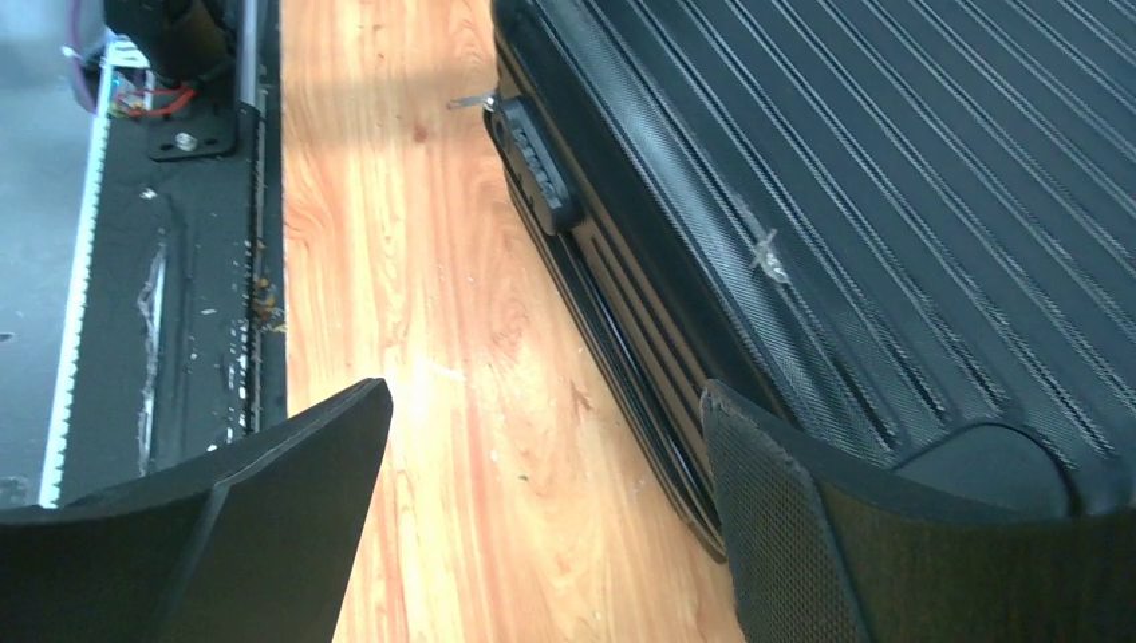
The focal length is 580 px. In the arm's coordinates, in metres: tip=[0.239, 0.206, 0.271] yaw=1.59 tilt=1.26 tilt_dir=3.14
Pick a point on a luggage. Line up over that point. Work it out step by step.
Luggage: pixel (858, 176)
Where the gripper would land: (529, 494)
Offset right in the image ≈ 0.119 m
Offset up in the image ≈ 0.092 m
Image right, in the arm's axes = (cos(yaw), sin(yaw)) = (cos(1.59), sin(1.59)) = (-0.019, 1.000)
Image up, in the arm's axes = (-sin(yaw), cos(yaw)) = (-1.000, -0.019)
Move = offset right · image right + offset up · image up = 0.119 · (-0.019, 1.000) + 0.092 · (-1.000, -0.019) = (-0.094, 0.117) m
New position = tip + move = (0.239, 0.206) + (-0.094, 0.117) = (0.145, 0.323) m
Length of the move = √((-0.094)² + 0.117²) = 0.150 m
Lined up to begin with (within 0.02 m)? 0.150 ≥ 0.02, so no
